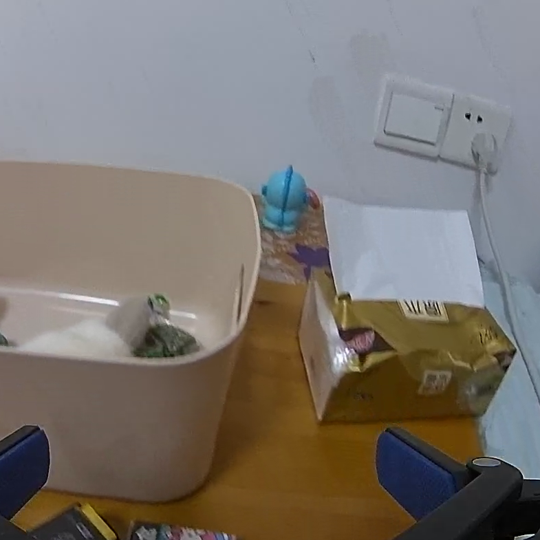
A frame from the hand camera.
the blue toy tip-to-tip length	2.7 inches
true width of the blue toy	1.8 inches
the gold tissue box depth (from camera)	11.7 inches
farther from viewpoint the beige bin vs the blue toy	the blue toy
